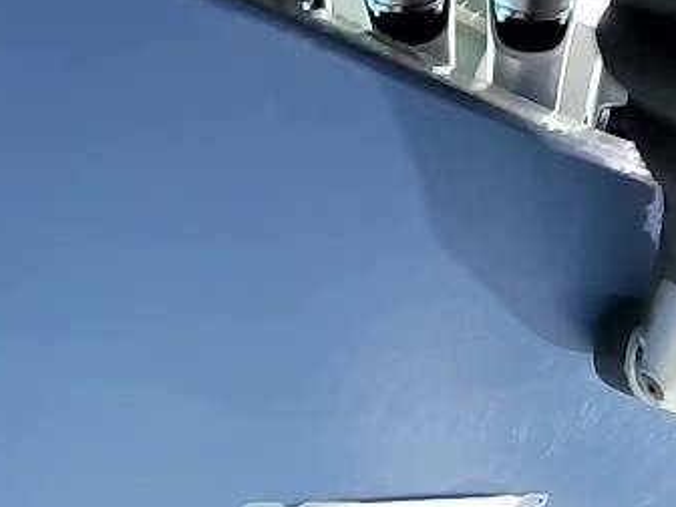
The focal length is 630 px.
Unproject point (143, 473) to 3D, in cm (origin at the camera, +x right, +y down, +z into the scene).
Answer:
(-3.4, 4.0, 11.9)

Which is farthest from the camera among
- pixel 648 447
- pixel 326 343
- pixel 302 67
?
pixel 648 447

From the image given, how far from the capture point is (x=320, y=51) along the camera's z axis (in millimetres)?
86

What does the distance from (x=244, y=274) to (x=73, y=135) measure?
27mm

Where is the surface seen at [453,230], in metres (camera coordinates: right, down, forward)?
(0.018, -0.004, 0.098)

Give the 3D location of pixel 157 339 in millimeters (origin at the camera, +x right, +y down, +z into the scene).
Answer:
(-27, 14, 104)

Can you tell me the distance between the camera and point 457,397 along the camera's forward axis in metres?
0.12

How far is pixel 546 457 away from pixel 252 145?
9.0cm

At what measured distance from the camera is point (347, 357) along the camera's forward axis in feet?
0.36

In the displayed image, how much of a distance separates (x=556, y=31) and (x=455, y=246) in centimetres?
5.6

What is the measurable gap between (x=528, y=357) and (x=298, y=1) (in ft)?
0.23

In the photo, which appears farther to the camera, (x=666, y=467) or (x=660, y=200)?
(x=666, y=467)

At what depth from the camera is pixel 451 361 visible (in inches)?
4.44

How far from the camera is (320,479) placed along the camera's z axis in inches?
4.95

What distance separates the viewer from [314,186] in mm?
94

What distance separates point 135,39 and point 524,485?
0.11 metres

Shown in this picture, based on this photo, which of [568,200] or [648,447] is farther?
[648,447]

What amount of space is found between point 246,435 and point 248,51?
6.6cm

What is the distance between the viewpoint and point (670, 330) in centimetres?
8.4

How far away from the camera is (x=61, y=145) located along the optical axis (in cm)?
8.9

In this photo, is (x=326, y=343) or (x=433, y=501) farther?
(x=433, y=501)

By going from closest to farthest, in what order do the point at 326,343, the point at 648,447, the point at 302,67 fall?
the point at 302,67, the point at 326,343, the point at 648,447

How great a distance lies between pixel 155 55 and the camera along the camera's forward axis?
0.283ft
